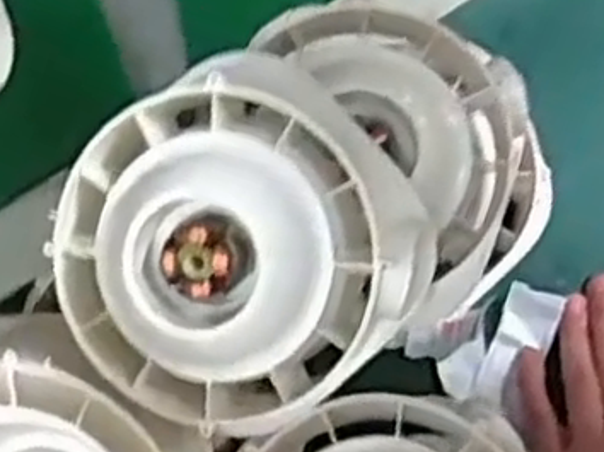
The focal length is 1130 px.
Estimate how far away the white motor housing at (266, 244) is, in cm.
45.1
